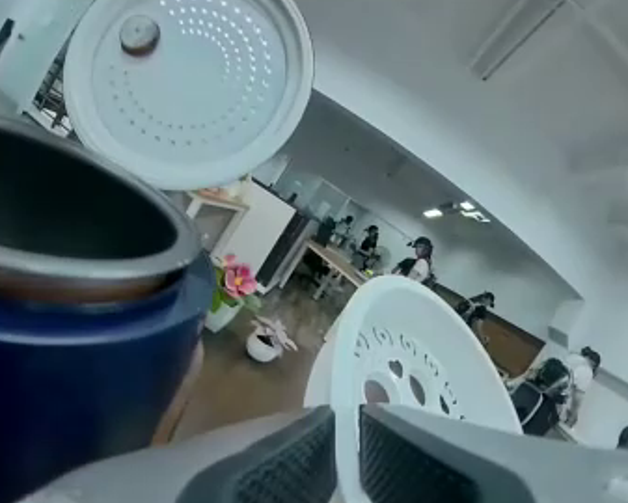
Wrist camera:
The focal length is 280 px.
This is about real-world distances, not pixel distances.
the point at x=304, y=278 → the point at x=191, y=135 length	4.3 meters
3D distance between the point at x=468, y=34 and the point at x=267, y=8	3.2 meters
which farther the point at x=476, y=54 vs the point at x=267, y=8	the point at x=476, y=54
